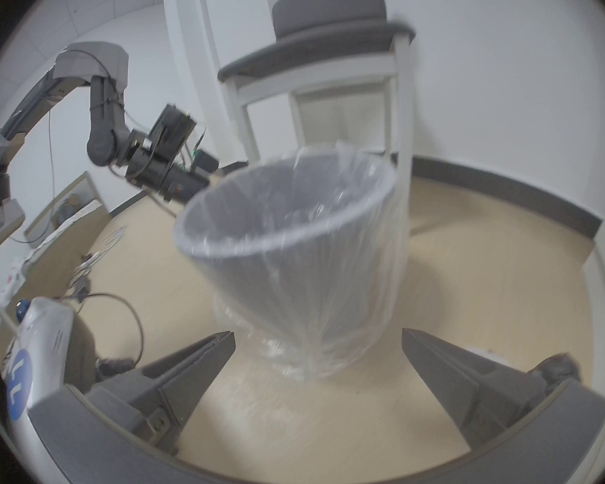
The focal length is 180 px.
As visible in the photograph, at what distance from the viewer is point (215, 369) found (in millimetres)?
69

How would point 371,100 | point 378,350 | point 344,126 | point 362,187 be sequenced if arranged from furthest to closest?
point 344,126
point 371,100
point 378,350
point 362,187

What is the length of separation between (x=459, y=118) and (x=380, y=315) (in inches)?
27.19

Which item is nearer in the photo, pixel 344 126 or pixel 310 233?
pixel 310 233

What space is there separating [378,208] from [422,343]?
0.081m

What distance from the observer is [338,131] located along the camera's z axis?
0.818m

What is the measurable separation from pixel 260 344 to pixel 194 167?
0.314m

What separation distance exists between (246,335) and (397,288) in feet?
0.976

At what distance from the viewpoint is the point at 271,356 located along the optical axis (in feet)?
0.893

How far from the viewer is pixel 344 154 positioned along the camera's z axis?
0.738ft

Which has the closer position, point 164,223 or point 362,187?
point 362,187

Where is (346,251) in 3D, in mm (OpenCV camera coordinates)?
(27, 6, 111)

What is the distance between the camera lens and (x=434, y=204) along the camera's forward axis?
495 millimetres

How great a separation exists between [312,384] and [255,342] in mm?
126

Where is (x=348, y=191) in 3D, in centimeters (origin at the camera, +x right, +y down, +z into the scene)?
(5.8, -6.4, 22.1)

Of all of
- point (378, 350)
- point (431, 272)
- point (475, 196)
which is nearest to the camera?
point (378, 350)

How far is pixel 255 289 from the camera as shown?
0.111 meters

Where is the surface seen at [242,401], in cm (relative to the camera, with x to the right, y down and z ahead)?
(-9.7, 24.4, 21.9)

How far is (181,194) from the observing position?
0.247 meters

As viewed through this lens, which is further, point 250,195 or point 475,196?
point 475,196

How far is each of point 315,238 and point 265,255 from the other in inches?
1.13

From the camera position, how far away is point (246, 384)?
0.240 metres

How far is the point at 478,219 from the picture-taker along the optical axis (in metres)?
0.396
